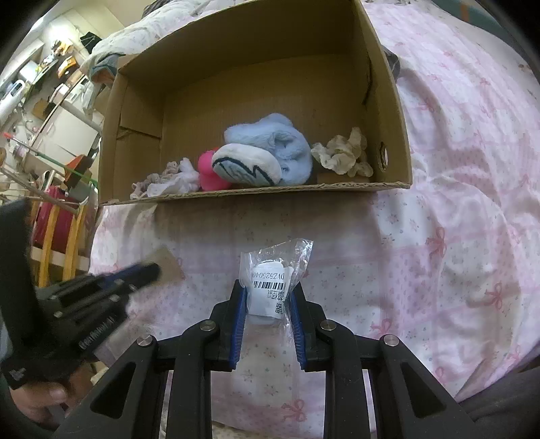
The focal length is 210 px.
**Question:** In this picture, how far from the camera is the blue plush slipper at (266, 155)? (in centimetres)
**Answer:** 15.1

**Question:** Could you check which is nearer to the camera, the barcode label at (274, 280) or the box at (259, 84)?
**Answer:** barcode label

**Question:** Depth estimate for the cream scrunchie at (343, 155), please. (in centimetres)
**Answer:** 15.6

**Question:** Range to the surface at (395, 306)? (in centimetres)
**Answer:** 13.3

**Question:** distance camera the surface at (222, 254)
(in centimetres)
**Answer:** 19.7

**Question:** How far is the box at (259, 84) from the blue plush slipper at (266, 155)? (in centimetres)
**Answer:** 13.0

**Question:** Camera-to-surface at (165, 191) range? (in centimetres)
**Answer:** 19.2

